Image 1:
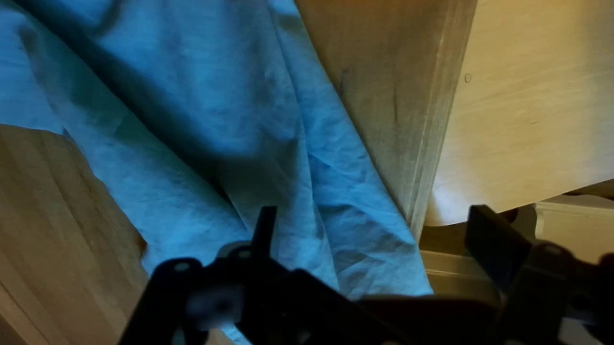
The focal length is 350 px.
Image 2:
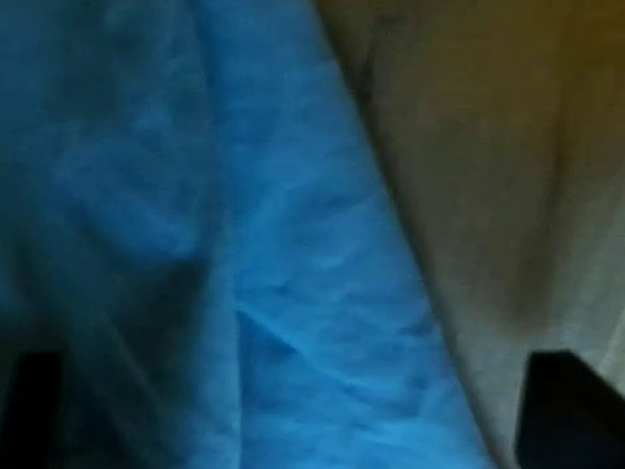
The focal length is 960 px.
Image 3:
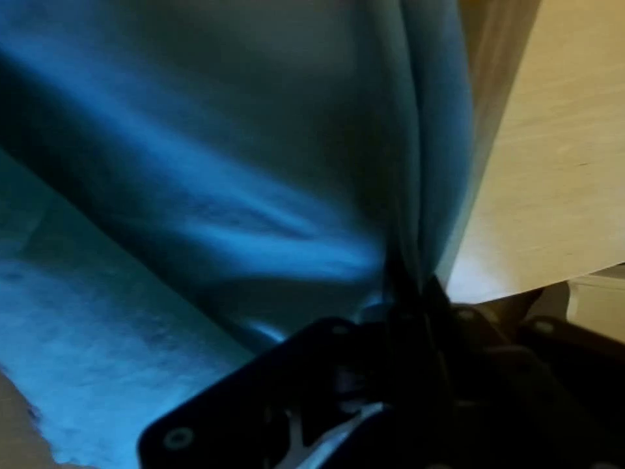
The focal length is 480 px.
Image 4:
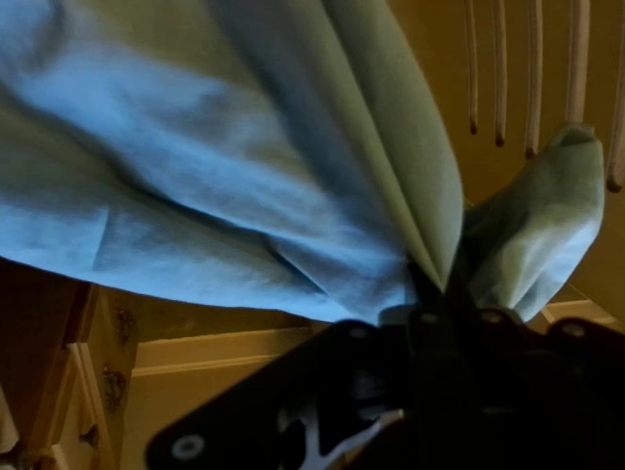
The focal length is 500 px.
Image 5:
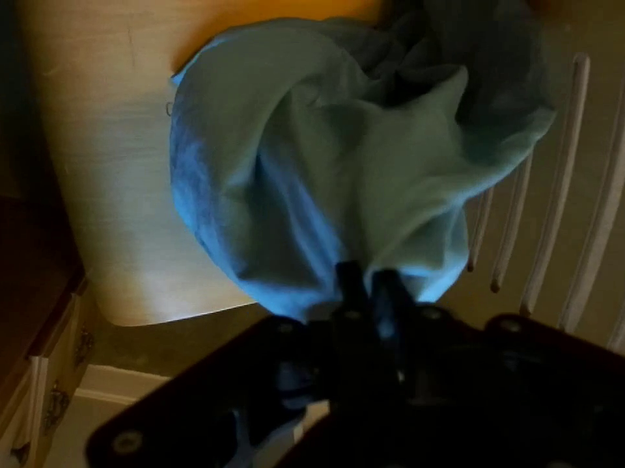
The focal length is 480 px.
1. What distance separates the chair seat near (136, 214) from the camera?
Roughly 535 mm.
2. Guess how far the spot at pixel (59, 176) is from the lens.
Roughly 516 mm.
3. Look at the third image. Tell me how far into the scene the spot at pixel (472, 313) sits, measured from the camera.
Roughly 129 mm.
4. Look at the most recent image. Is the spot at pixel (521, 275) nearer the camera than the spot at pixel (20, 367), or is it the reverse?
The spot at pixel (521, 275).
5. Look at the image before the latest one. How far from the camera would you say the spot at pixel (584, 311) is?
Roughly 409 mm.
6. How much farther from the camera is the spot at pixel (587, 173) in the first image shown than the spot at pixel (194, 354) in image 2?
430 mm.
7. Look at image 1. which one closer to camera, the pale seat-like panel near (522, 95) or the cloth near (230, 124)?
The cloth.
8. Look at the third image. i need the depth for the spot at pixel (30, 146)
Roughly 181 mm.
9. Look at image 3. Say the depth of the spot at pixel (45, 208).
Roughly 183 mm.
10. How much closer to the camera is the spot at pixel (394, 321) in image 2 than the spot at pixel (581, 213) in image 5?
192 mm.
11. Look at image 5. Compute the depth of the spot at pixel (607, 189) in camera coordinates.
Roughly 336 mm.
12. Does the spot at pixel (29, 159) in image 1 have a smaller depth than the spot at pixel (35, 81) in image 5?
Yes.
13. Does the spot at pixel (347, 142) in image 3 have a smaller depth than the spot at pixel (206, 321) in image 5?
Yes.
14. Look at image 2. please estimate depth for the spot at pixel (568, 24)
Roughly 152 mm.
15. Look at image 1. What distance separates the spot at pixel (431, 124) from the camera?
Roughly 207 mm.
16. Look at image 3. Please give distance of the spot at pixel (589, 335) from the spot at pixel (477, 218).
Roughly 454 mm.
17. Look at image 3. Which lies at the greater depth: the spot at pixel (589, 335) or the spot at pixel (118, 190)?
The spot at pixel (118, 190).
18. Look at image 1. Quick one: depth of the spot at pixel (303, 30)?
Roughly 182 mm.
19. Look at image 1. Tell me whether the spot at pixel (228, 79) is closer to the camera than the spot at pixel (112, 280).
Yes.
